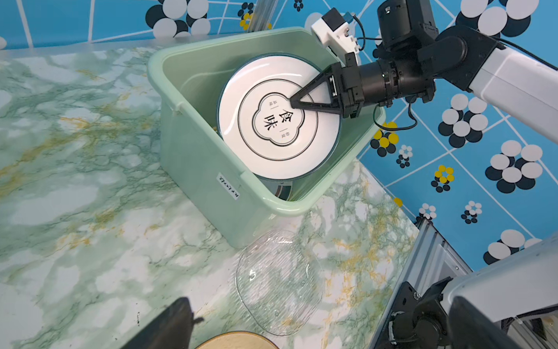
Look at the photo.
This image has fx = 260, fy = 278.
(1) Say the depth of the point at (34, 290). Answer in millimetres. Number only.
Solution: 346
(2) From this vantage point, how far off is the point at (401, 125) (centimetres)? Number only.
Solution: 63.3
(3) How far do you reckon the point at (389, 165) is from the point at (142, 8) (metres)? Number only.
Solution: 0.670
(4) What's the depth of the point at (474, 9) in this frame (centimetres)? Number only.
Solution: 44.1
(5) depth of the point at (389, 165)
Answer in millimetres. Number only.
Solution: 696
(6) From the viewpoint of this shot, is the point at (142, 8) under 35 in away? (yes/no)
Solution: yes
